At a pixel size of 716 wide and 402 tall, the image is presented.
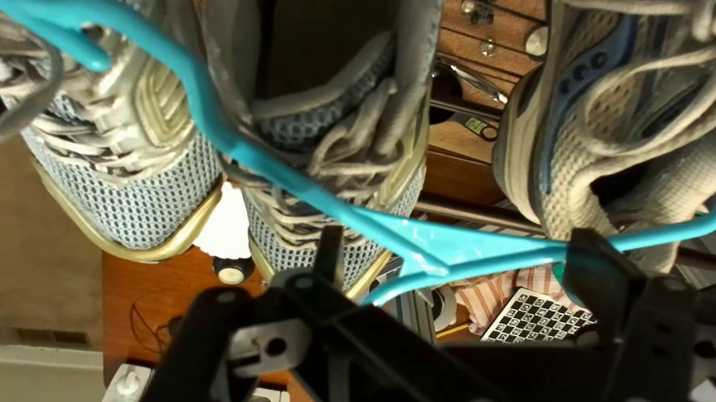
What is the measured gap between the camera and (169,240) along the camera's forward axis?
0.784ft

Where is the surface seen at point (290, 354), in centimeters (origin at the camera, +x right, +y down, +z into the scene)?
(-1.8, 4.0, 11.7)

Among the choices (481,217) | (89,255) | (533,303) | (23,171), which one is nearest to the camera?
(481,217)

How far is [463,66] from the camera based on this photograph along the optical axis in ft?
1.811

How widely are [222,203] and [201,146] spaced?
15.74 inches

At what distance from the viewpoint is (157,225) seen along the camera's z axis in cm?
23.2

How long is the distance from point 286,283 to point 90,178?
0.140 m

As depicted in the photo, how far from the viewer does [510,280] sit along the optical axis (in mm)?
798

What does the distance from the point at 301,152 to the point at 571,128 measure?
4.64 inches

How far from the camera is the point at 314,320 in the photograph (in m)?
0.109

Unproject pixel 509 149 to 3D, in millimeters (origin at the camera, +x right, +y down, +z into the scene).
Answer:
(86, -29, 248)

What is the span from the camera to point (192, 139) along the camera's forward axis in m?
0.199

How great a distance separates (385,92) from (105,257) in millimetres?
783

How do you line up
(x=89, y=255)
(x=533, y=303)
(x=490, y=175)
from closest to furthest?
(x=490, y=175) → (x=533, y=303) → (x=89, y=255)

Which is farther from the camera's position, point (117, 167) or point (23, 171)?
point (23, 171)

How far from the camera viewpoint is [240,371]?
0.087 meters

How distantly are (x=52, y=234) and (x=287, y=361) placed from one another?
2.009 meters

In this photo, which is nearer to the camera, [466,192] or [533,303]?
[466,192]

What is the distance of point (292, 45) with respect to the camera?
173 millimetres

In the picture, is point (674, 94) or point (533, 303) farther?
point (533, 303)

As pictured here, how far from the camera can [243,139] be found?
12.7cm

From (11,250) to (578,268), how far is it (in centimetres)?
222.7

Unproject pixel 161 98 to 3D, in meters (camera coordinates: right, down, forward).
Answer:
(-0.073, -0.038, 0.166)
